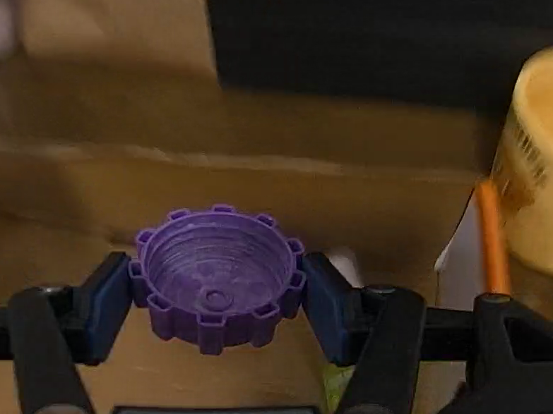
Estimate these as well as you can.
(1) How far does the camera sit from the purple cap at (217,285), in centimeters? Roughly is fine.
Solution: 14 centimeters
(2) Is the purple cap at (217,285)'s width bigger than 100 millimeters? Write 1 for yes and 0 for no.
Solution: 0
